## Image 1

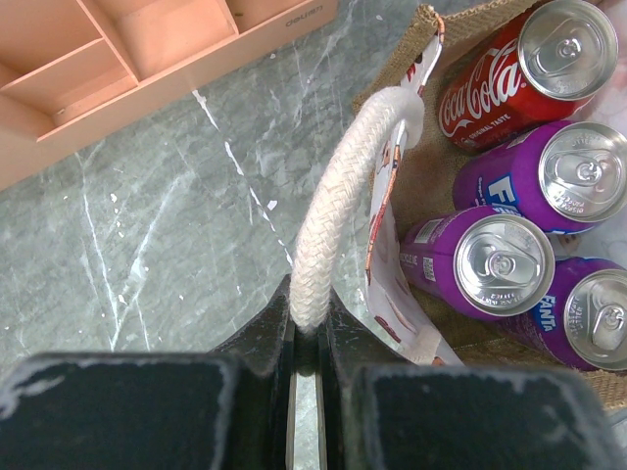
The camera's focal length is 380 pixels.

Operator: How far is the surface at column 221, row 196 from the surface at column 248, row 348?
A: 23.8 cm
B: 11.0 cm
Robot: A
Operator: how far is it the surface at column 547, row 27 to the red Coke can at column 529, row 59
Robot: 1.8 cm
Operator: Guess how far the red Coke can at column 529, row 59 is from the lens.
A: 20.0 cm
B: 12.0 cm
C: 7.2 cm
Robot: A
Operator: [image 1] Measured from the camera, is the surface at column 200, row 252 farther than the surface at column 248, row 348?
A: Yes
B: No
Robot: A
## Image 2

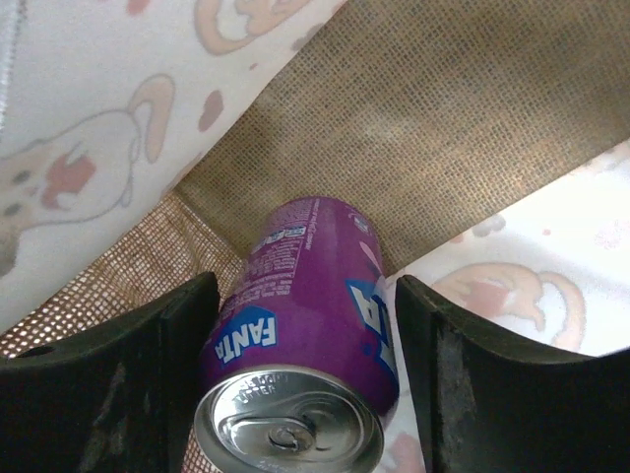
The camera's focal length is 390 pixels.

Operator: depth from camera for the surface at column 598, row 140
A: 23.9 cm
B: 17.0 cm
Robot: B
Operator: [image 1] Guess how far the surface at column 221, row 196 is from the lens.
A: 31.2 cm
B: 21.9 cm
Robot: A
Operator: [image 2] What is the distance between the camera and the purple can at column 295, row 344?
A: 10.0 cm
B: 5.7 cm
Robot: A
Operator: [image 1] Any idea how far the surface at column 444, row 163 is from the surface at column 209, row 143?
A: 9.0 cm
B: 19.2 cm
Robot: B
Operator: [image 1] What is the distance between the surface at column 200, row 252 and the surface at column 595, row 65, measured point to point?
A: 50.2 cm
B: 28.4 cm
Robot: B
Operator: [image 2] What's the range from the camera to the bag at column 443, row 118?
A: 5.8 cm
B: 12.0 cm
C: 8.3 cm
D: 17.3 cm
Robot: D
